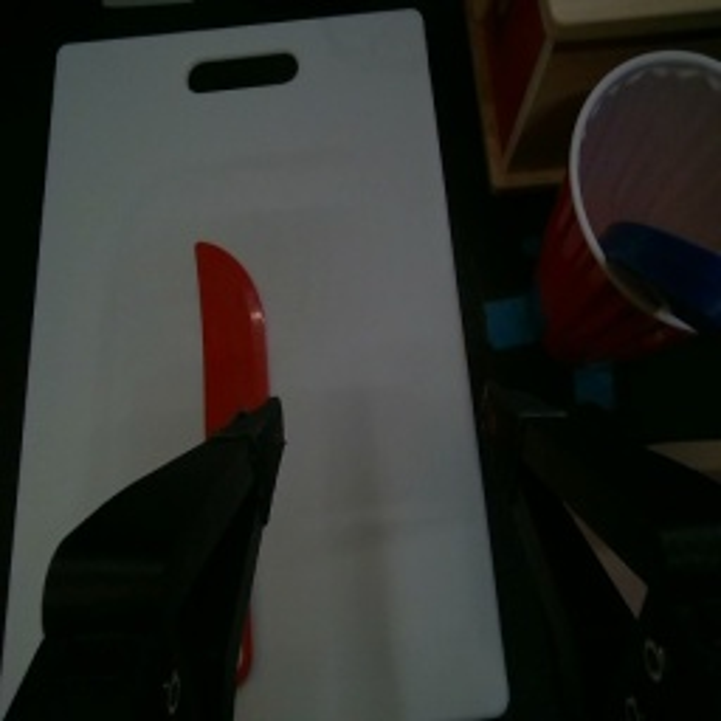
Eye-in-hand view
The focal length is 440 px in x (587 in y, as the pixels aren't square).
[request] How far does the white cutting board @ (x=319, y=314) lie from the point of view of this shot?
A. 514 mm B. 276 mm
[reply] B.
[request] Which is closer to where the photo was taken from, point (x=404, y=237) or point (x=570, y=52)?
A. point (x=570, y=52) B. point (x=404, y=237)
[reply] A.
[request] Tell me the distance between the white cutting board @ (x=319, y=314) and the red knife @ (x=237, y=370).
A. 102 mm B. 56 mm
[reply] B.
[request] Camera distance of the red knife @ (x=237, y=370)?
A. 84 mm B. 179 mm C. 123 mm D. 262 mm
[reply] D.
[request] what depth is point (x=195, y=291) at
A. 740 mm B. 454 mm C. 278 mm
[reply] C.
